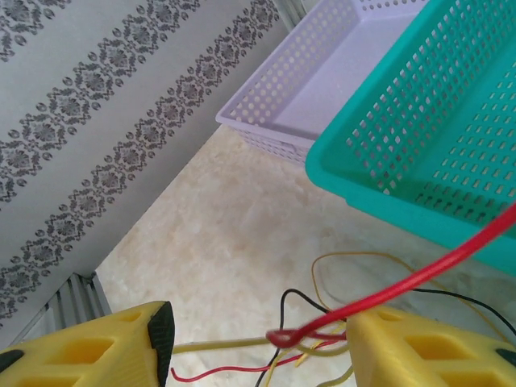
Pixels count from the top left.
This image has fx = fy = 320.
Distance from the fingertips to the teal basket located at (418, 151): 28 cm.
